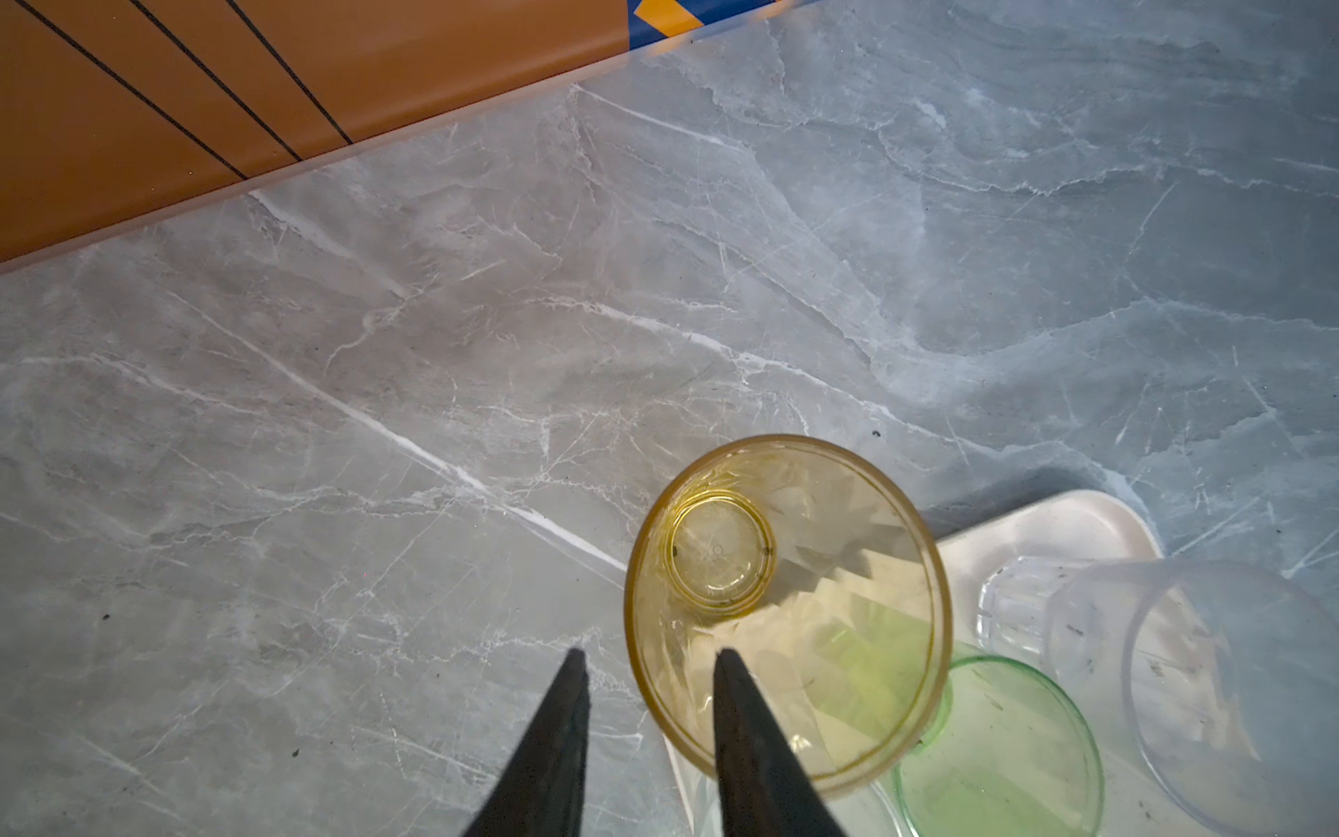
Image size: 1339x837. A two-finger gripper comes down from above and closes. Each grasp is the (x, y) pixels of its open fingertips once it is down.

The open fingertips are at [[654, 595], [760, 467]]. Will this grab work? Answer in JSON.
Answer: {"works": false, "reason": "too_narrow"}

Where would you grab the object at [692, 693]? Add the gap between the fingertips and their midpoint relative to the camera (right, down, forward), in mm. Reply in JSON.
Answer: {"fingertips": [[743, 430], [755, 747]], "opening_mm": 90, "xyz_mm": [30, 50, 149]}

